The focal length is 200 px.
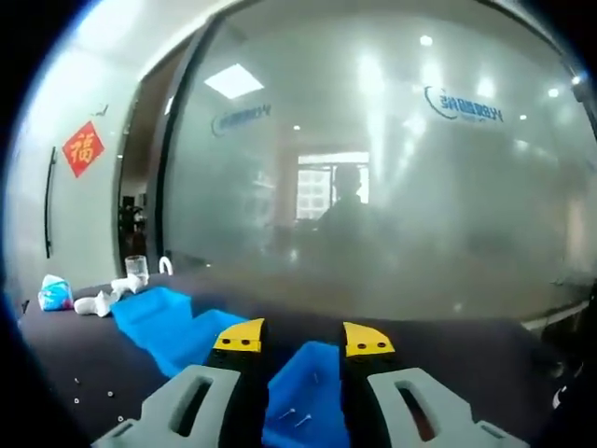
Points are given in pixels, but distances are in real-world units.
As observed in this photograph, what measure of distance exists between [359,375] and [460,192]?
44.4cm

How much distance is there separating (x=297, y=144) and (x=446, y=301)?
0.527m

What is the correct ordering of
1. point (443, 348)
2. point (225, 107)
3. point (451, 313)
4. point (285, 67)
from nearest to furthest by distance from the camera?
1. point (443, 348)
2. point (451, 313)
3. point (285, 67)
4. point (225, 107)

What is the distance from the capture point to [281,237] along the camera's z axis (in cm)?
48.8

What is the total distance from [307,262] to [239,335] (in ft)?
1.277

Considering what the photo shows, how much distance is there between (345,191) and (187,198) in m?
0.546

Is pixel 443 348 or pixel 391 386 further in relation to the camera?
pixel 443 348

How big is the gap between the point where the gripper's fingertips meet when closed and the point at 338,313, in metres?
0.360

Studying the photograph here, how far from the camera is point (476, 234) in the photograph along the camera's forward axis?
0.330 m

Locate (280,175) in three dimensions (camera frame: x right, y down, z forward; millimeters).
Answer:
(-72, -137, 475)

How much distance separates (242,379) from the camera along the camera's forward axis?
0.052m

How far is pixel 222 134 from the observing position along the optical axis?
20.97 inches

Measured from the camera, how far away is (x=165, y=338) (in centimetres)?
20.2

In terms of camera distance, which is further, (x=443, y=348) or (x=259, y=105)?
(x=259, y=105)

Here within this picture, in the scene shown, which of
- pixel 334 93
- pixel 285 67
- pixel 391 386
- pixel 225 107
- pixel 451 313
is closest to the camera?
pixel 391 386

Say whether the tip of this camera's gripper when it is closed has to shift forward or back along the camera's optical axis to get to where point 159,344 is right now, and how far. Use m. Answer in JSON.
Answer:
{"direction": "forward", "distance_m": 0.055}

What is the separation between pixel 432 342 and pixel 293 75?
0.737 meters

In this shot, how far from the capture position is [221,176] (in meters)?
0.541

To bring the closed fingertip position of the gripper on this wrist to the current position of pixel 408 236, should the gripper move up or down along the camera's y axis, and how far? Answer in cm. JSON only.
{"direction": "up", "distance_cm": 4.2}

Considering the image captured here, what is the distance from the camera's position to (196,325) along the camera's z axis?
0.874ft

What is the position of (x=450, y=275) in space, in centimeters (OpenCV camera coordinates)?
(32.0, 10.3, 35.9)

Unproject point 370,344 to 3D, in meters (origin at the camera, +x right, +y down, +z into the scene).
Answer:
(0.028, 0.052, 0.076)

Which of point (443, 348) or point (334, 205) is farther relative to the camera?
point (334, 205)

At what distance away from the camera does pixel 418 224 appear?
1.243 feet

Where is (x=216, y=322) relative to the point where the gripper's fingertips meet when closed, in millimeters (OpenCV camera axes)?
(-177, 110, 172)

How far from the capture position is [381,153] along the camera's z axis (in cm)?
39.1

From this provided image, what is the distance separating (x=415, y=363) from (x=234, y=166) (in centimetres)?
62.8
